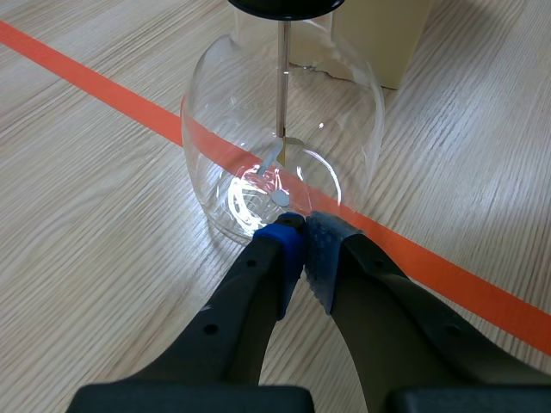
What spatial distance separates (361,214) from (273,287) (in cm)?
11.6

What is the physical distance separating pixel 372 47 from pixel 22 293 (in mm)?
260

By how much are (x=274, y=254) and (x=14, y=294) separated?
160mm

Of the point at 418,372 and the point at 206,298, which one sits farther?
the point at 206,298

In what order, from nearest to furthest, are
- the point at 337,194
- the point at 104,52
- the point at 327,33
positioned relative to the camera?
the point at 337,194, the point at 327,33, the point at 104,52

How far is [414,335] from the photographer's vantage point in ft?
0.225

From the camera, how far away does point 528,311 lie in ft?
0.550

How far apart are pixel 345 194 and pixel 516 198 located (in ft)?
0.338

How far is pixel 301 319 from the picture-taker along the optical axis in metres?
0.167

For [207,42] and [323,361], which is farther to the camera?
[207,42]

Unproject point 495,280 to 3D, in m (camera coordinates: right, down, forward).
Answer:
(0.114, 0.035, 0.176)

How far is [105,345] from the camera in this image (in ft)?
0.530

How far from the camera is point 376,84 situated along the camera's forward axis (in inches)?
9.92

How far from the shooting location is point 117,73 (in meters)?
0.266

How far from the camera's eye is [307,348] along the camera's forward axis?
0.160 metres

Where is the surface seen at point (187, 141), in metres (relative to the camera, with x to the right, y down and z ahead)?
(-0.059, -0.047, 0.221)

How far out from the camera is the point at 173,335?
0.164m

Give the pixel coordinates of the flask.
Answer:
(284,163)
